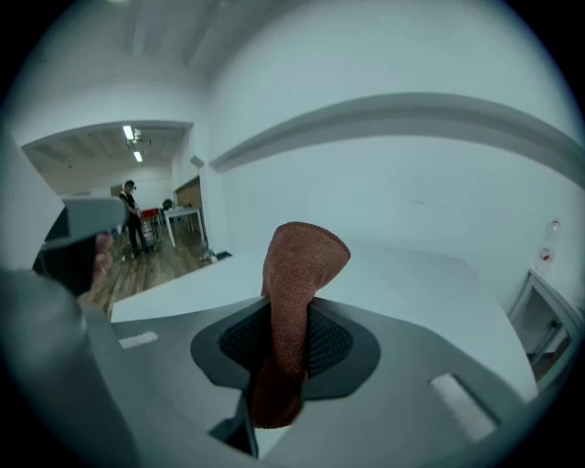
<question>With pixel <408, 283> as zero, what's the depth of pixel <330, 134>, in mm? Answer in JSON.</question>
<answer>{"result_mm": 369}</answer>
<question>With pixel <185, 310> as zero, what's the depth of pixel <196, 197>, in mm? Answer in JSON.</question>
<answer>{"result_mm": 2466}</answer>
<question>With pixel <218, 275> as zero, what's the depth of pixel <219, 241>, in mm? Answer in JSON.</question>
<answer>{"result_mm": 1570}</answer>
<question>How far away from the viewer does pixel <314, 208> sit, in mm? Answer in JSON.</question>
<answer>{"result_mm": 914}</answer>
